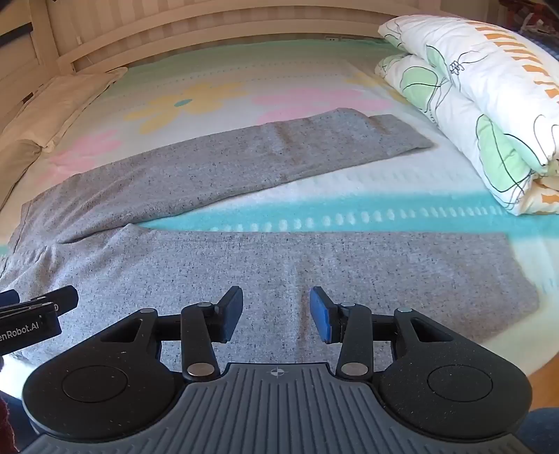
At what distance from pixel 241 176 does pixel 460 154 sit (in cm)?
39.1

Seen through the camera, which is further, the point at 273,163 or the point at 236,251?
the point at 273,163

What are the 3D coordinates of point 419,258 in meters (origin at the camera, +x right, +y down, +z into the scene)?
(0.158, 0.023, 0.262)

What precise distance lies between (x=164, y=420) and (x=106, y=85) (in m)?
1.373

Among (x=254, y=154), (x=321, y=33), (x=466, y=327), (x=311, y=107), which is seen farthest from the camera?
(x=321, y=33)

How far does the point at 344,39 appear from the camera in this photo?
36.90 inches

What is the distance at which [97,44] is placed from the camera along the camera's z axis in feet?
2.737

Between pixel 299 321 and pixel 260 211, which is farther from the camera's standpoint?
pixel 260 211

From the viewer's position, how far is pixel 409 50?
0.435 meters

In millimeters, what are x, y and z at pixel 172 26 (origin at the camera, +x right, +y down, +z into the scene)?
(-482, -979, 863)

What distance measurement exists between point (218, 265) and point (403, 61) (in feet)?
2.027

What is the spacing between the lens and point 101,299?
0.844 feet

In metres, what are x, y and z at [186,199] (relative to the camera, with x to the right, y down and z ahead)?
(-0.118, -0.051, 0.335)

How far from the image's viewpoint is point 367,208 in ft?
1.044

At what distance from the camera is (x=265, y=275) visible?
268mm

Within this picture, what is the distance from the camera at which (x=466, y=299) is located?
0.740 ft

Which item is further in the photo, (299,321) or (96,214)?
(96,214)

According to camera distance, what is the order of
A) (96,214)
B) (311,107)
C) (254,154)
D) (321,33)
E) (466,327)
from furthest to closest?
(321,33)
(311,107)
(254,154)
(96,214)
(466,327)

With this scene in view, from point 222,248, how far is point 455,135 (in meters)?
0.430

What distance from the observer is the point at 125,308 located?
0.821 feet

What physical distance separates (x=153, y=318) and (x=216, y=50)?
123.6 centimetres

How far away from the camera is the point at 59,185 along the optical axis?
400mm

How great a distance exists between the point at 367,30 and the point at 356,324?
1.329 meters
